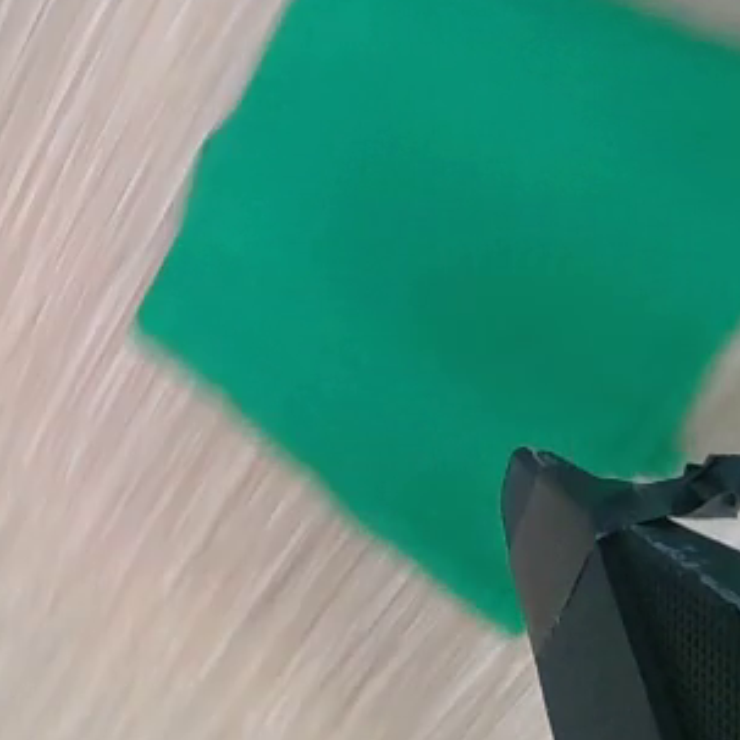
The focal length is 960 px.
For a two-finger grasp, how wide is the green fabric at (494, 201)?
I'd put it at 18 cm.
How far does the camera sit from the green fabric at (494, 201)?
Roughly 30 cm.
